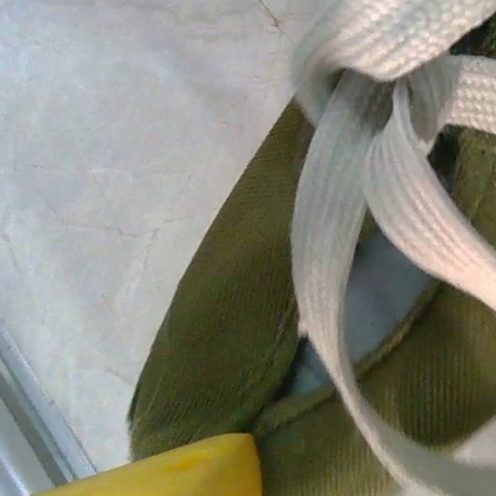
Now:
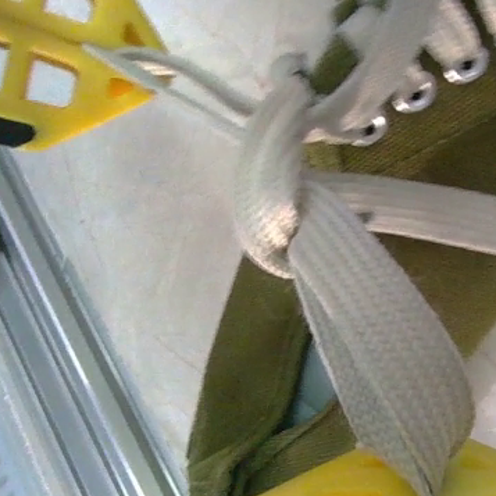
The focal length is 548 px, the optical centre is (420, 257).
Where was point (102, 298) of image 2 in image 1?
[22, 319]
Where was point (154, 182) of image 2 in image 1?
[107, 158]
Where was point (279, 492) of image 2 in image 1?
on the gripper
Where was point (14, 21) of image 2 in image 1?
out of view
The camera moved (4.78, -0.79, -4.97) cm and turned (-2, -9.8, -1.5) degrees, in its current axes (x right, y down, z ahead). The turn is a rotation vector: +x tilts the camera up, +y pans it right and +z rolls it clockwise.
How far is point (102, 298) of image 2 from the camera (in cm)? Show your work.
Match in image 1: (22, 319)
Lens distortion: too large to triangulate
Estimated depth ≈ 26.8 cm
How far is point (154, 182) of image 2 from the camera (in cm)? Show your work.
Match in image 1: (107, 158)
Lens distortion: small
Without the rotation = (107, 158) rotated by (2, 9.8, 1.5) degrees = (222, 140)
Shift in x = 222 − 154 = 68 px
Pixels from centre = 222 − 420 = -198 px
Depth = (focal length × move right − pixels from centre × move ahead) ÷ shift = (548 × 4.78 − (-198) × (-4.97)) ÷ 68 = (2619.44 − 984.06) ÷ 68 = 1635.38 ÷ 68 = 24.0 cm
